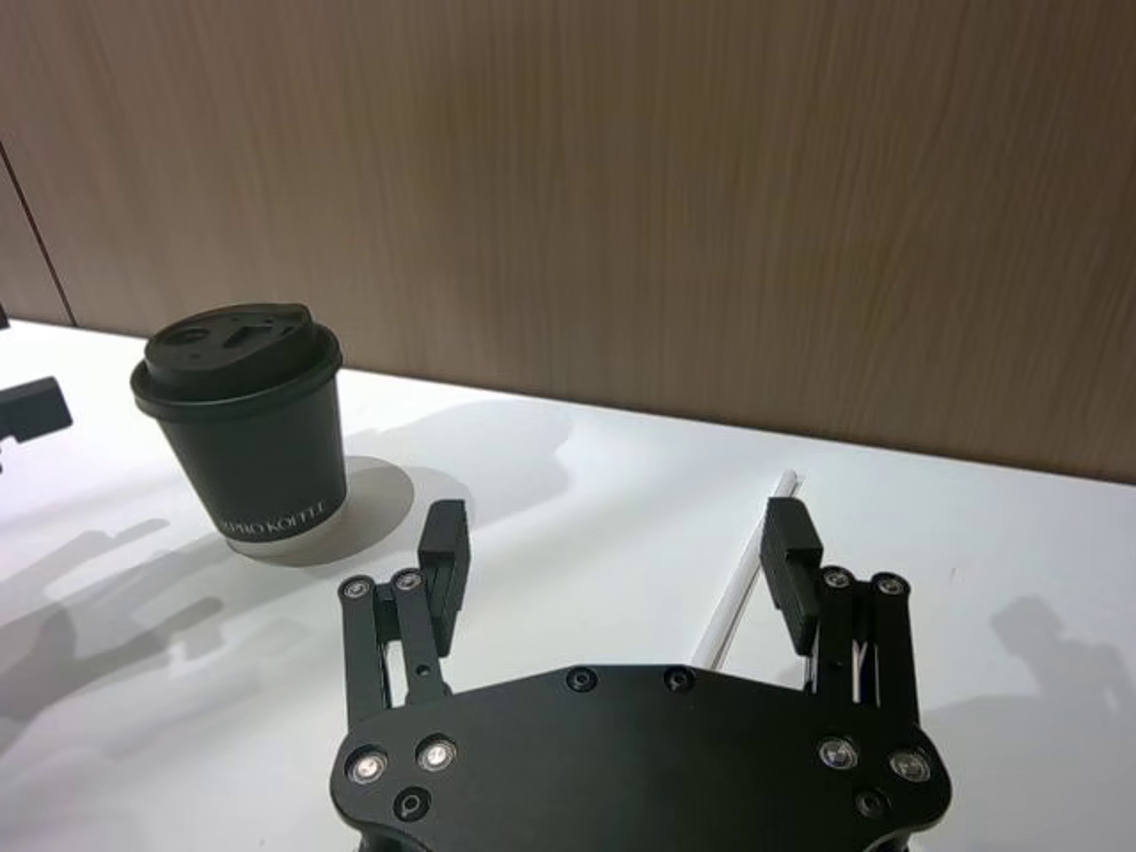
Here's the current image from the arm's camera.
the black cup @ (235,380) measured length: 11.6cm.
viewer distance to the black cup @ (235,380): 29.3cm.
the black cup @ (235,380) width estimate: 7.9cm.
